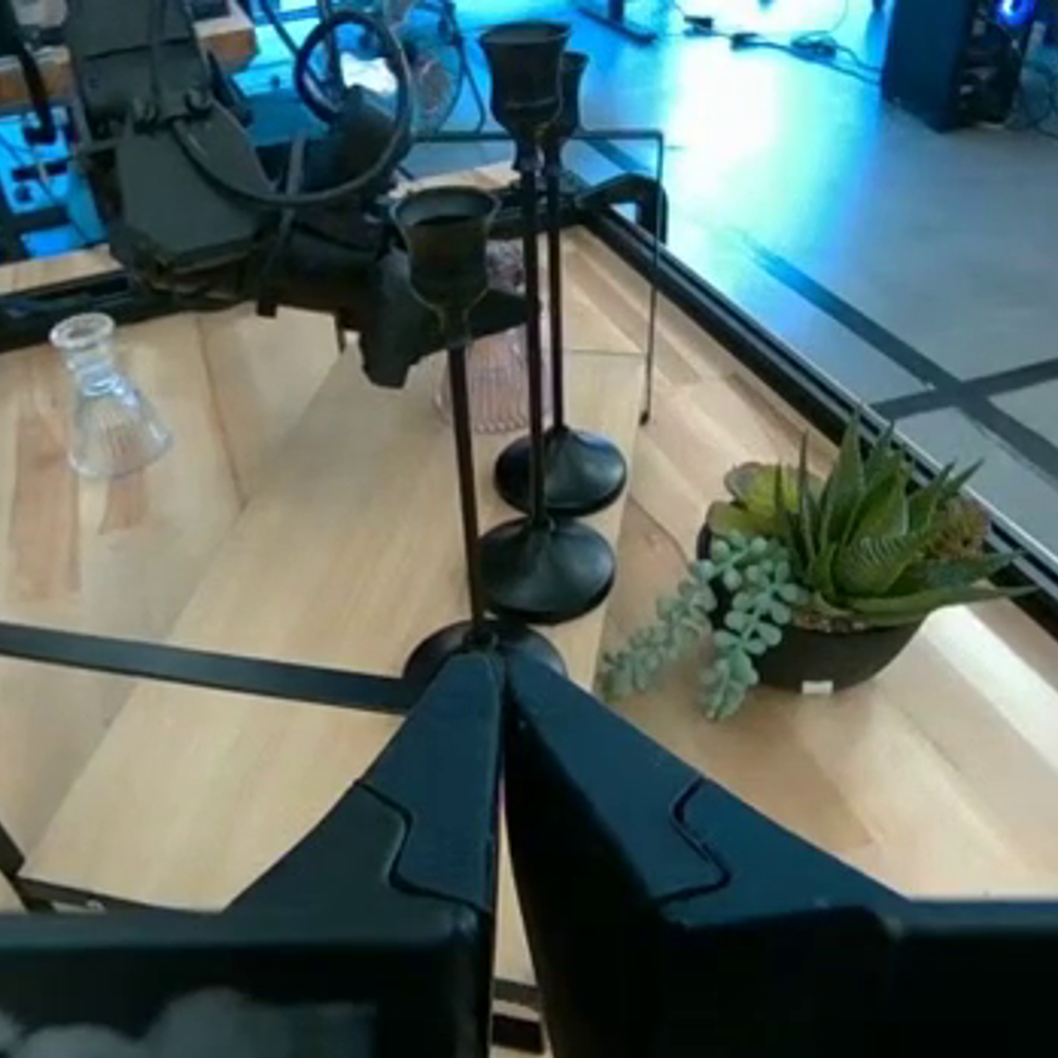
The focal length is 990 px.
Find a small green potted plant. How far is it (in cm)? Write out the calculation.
Position in the image: (840, 551)
Endpoints: (629, 639), (976, 508)
Apparent size = √((976 − 629)² + (639 − 508)²) = 371 px
Real size ≈ 15.5 cm
Distance from the camera = focal length × real size ÷ apparent size = 990 × 15.5 ÷ 371 = 41.4 cm
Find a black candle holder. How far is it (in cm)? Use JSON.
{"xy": [442, 217], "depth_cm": 36.5}
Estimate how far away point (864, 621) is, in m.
0.394
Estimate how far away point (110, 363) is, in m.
0.635
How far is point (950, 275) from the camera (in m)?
2.471
